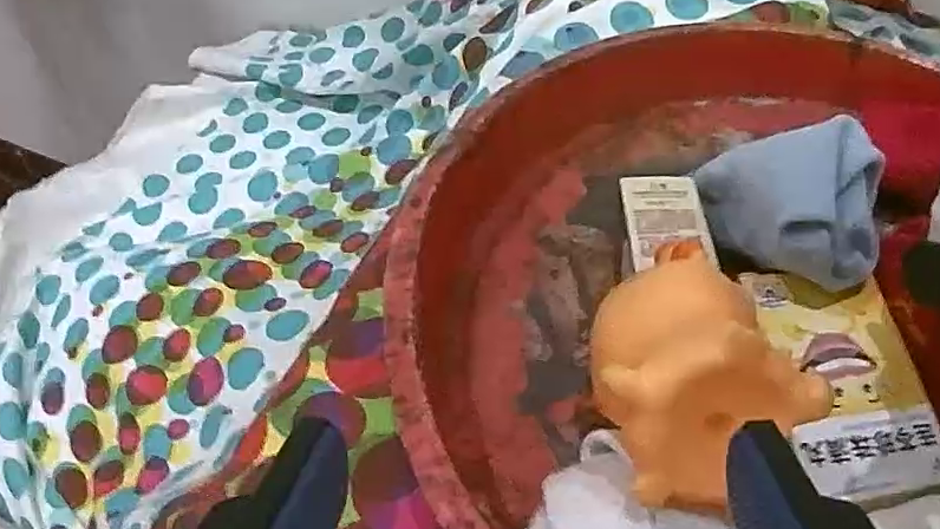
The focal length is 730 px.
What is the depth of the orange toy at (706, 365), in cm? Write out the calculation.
Physical span ≈ 4.2 cm
Edges: (621, 443), (756, 321)
Apparent span = sqrt((756 - 621)^2 + (443 - 321)^2) = 182 px
Depth = focal length * physical span / apparent span = 730 * 4.2 / 182 = 16.8 cm
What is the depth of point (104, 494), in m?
0.313
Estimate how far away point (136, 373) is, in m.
0.347
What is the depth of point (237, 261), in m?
0.405
